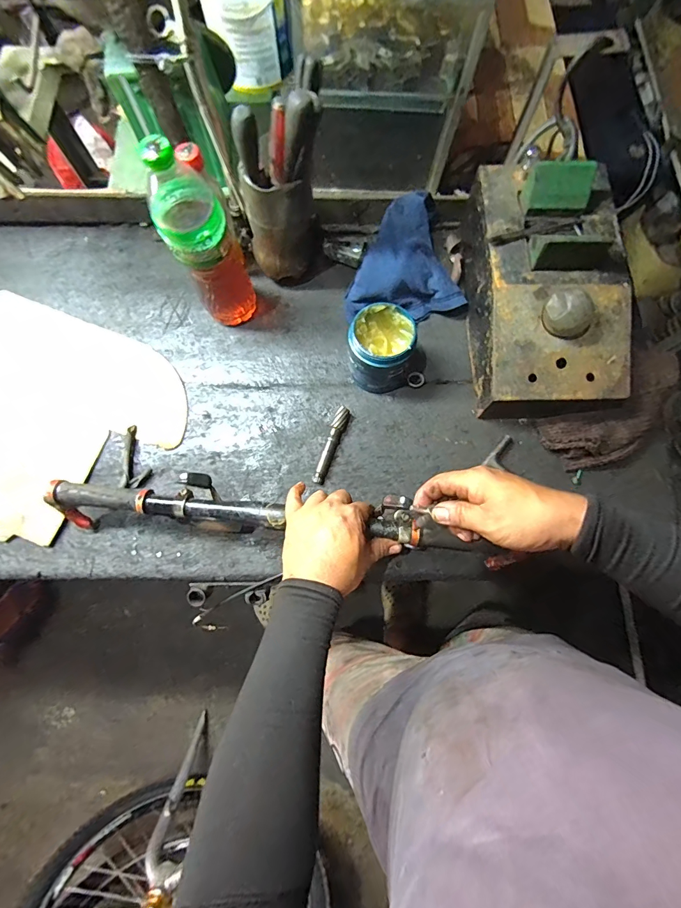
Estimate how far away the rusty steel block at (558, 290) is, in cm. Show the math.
Opposite edges: (487, 166), (487, 417)
Physical size ≈ 35.4 cm
Apparent size = 417 − 166 = 251 px
Focal length ≈ 400 px
Depth = focal length × physical size ÷ apparent size = 400 × 35.4 ÷ 251 = 56.4 cm
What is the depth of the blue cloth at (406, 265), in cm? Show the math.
Opposite edges: (415, 191), (416, 322)
Physical size ≈ 20.6 cm
Apparent size = √((416 − 415)² + (322 − 191)²) = 131 px
Depth = focal length × physical size ÷ apparent size = 400 × 20.6 ÷ 131 = 62.9 cm
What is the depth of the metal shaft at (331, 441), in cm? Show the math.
Opposite edges: (346, 407), (314, 485)
Physical size ≈ 12.4 cm
Apparent size = √((346 − 314)² + (485 − 407)²) = 84 px
Depth = focal length × physical size ÷ apparent size = 400 × 12.4 ÷ 84 = 59.0 cm
